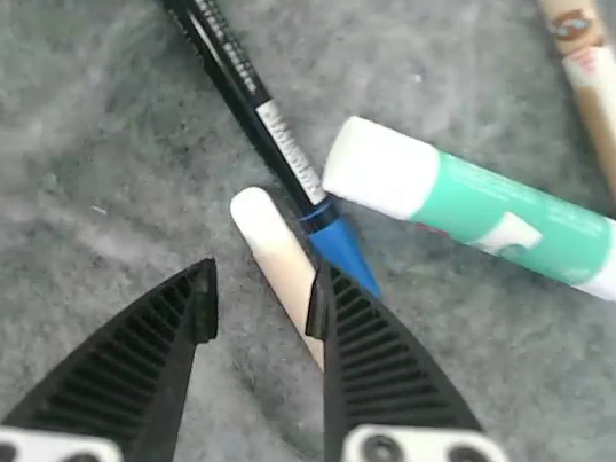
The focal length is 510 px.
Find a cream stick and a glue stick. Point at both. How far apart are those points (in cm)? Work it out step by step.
Cream stick: at (268, 234), depth ~ 13.6 cm
Glue stick: at (467, 204), depth ~ 12.4 cm
Offset across the image ~ 4.8 cm
Depth offset = 13.6 - 12.4 = 1.2 cm
Distance = sqrt(offset across the image**2 + depth offset**2) = sqrt(4.8**2 + 1.2**2) = 4.9 cm
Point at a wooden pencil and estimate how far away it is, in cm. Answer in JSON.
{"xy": [569, 23], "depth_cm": 12.8}
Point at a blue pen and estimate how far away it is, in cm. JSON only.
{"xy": [238, 67], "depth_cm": 12.8}
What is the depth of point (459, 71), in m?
0.137
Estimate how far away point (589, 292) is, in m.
0.132
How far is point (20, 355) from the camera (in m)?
0.142
